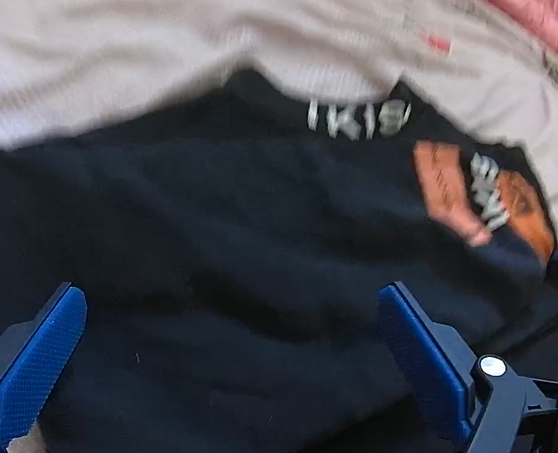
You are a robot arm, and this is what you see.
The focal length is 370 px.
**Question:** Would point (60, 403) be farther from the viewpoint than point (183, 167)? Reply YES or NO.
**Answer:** NO.

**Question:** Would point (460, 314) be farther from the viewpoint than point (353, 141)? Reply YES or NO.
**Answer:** NO.

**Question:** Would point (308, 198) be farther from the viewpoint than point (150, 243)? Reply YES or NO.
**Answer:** YES.

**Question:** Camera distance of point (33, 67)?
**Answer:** 16.9 cm.

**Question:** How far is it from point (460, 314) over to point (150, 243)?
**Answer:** 14.3 cm.

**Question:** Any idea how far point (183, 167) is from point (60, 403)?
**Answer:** 10.8 cm.

